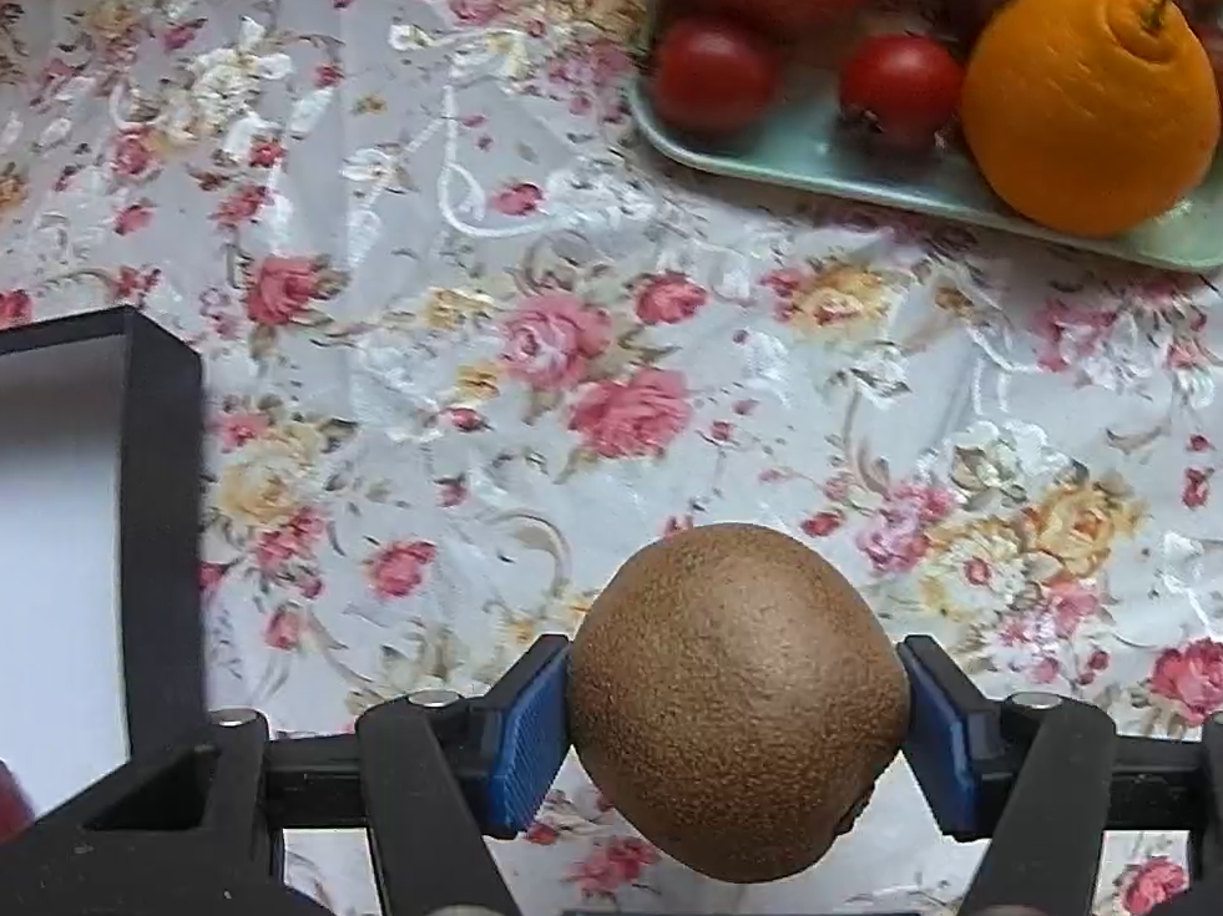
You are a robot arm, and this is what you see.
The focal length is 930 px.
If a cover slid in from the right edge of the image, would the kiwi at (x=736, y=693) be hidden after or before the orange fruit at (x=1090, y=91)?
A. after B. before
A.
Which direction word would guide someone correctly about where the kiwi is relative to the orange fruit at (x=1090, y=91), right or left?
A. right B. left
B.
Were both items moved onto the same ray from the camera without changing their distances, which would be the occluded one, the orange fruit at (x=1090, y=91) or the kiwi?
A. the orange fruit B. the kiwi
A.
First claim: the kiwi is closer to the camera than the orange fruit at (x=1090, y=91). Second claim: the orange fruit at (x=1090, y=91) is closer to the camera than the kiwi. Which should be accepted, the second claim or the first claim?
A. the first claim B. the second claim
A.
